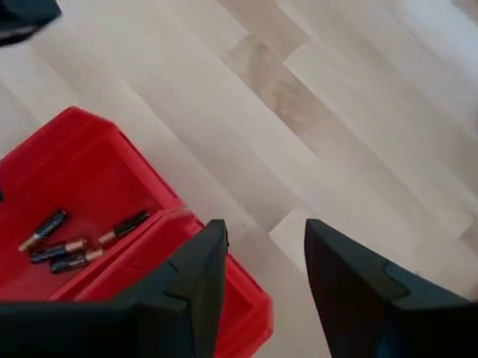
How should I move, left or right, to get my gripper in line with the red tray located at (93, 178)?
(A) right
(B) left
(B) left
Determine whether the black-and-copper battery located at (57, 252) is positioned to the right of the gripper in the frame.
(A) No
(B) Yes
(A) No
The copper-topped battery located at (123, 225) right of the gripper?
(A) Yes
(B) No
(B) No
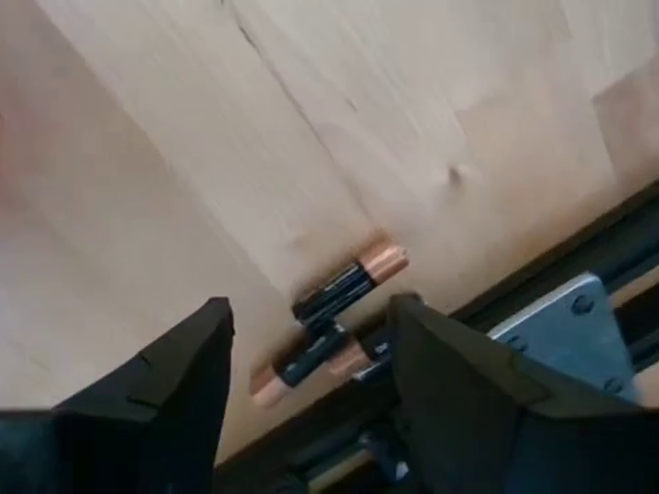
How should I move, left or right, to get my gripper in line with the black-and-copper battery located at (382, 261)?
(A) right
(B) left
(A) right
